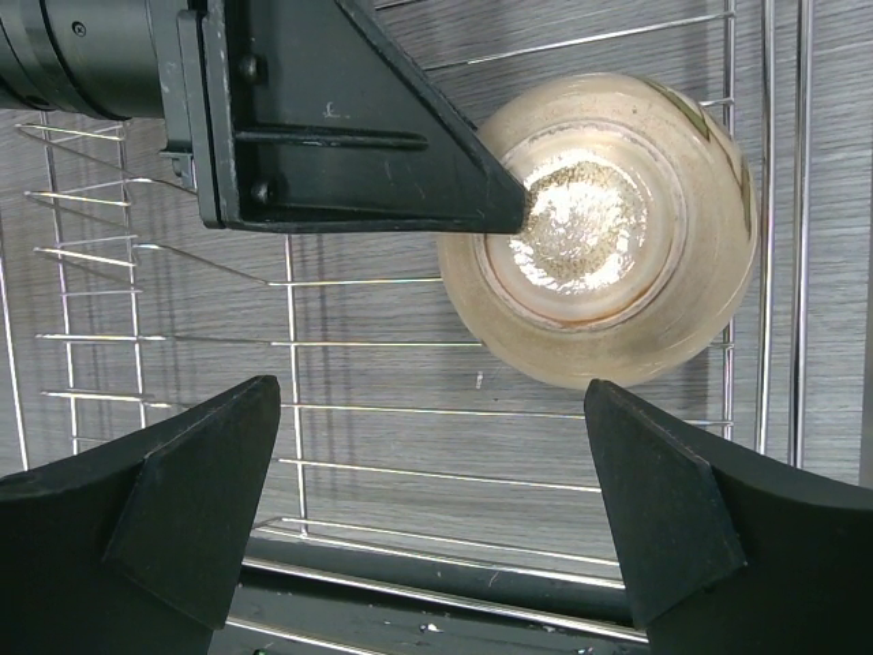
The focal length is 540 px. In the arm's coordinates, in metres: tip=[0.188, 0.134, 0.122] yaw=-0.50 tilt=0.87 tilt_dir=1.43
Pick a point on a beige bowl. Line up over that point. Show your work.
Beige bowl: at (625, 272)
Going straight down, the gripper lands at: (523, 349)
Gap right in the picture ≈ 0.050 m
Gap up in the picture ≈ 0.034 m
Picture right, in the arm's axes = (cos(yaw), sin(yaw)) = (cos(-0.50), sin(-0.50)) = (0.878, -0.479)
Picture up, in the arm's axes = (-sin(yaw), cos(yaw)) = (0.479, 0.878)
Move = gap right × picture right + gap up × picture up = 0.050 × (0.878, -0.479) + 0.034 × (0.479, 0.878) = (0.060, 0.006) m
New position = tip + move = (0.188, 0.134) + (0.060, 0.006) = (0.248, 0.140) m
Length of the move = √(0.060² + 0.006²) = 0.060 m
Lined up before moving (within 0.02 m)? 0.060 ≥ 0.02, so no
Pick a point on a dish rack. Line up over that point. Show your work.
Dish rack: at (173, 310)
Going straight down, the gripper lands at: (523, 349)
Gap right in the picture ≈ -0.217 m
Gap up in the picture ≈ 0.014 m
Picture right, in the arm's axes = (cos(yaw), sin(yaw)) = (cos(-0.50), sin(-0.50)) = (0.878, -0.479)
Picture up, in the arm's axes = (-sin(yaw), cos(yaw)) = (0.479, 0.878)
Move = gap right × picture right + gap up × picture up = -0.217 × (0.878, -0.479) + 0.014 × (0.479, 0.878) = (-0.184, 0.116) m
New position = tip + move = (0.188, 0.134) + (-0.184, 0.116) = (0.004, 0.250) m
Length of the move = √((-0.184)² + 0.116²) = 0.218 m
Lined up before moving (within 0.02 m)? 0.218 ≥ 0.02, so no
